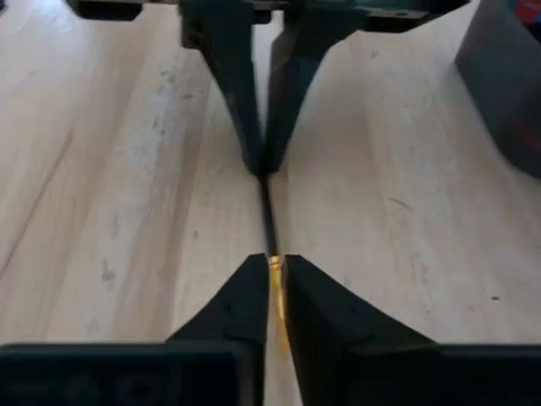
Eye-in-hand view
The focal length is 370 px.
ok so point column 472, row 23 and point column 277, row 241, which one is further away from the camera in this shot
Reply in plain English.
Point column 472, row 23 lies farther out.
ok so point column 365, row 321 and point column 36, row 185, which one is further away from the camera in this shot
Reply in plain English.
Point column 36, row 185 lies farther out.
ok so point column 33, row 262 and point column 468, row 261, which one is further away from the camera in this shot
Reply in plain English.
Point column 468, row 261 lies farther out.
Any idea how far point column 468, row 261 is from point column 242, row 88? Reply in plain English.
About 5.2 inches, straight-line.
